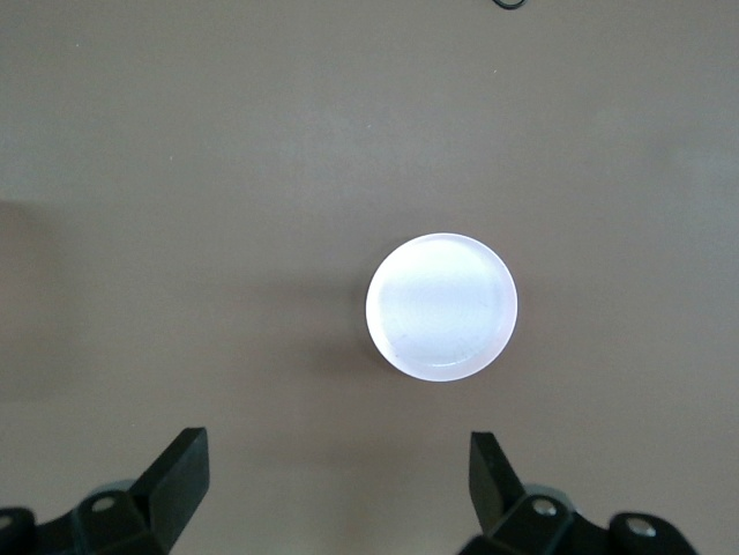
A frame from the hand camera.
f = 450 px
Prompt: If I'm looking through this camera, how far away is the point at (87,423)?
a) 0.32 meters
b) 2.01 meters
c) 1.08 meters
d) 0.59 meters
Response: d)

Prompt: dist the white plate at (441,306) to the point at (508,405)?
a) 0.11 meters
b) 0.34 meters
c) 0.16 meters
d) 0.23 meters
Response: c)

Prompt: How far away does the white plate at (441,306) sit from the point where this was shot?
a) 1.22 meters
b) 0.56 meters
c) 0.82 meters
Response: b)

